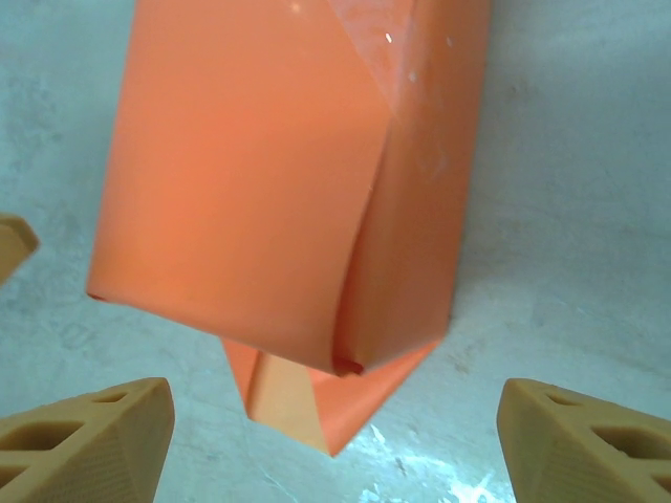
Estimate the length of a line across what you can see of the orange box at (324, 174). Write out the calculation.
Actual span: about 15.6 cm
Endpoints: (113, 143), (466, 195)
Span in pixels = sqrt((466 - 113)^2 + (195 - 143)^2) = 357 px
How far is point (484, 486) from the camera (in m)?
0.16
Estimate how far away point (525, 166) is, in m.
0.17
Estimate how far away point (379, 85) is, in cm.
11.8
